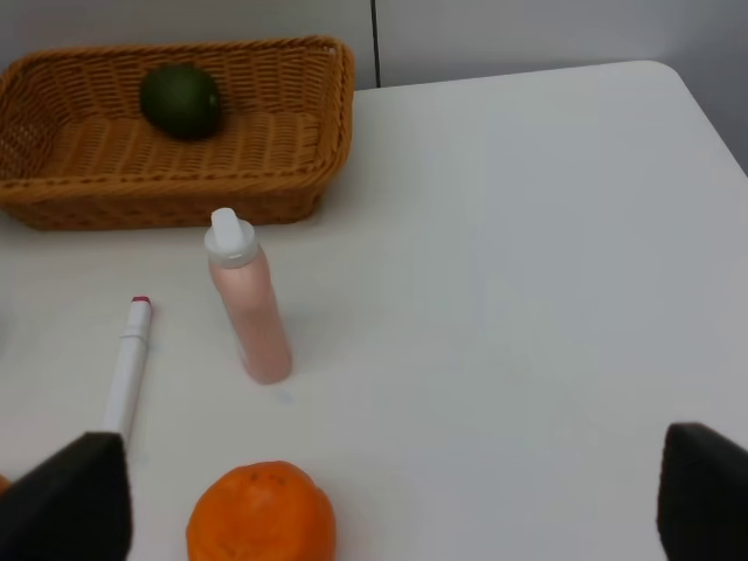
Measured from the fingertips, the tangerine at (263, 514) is 0.238 m away.
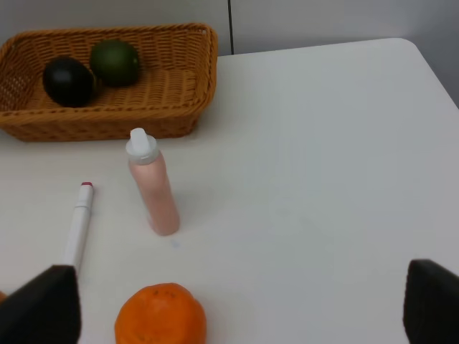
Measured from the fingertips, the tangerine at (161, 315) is 0.239 m away.
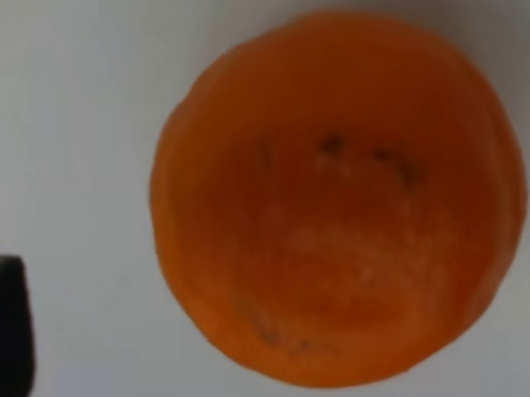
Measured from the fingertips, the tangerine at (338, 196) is 0.029 m away.
